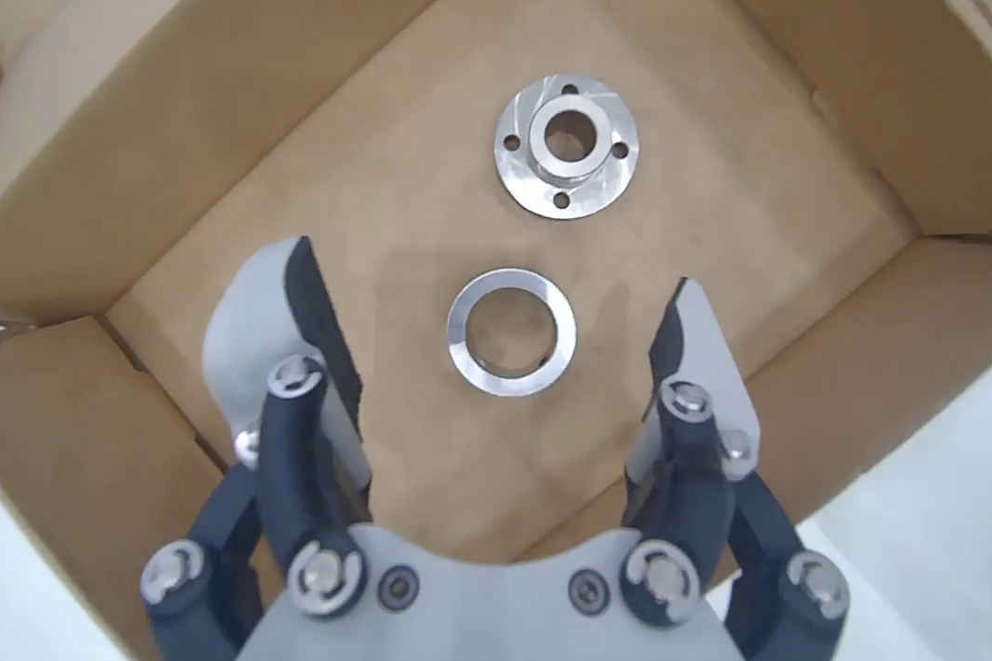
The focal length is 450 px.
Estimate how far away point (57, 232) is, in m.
0.155
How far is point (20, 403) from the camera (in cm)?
15.3
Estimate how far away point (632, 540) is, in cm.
6.4
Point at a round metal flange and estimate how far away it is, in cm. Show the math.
Position in the image: (593, 172)
Edge pixels: (566, 74), (566, 218)
Apparent size = 218 - 74 = 144 px
True size: about 5.6 cm
Depth = focal length * true size / apparent size = 450 * 5.6 / 144 = 17.5 cm
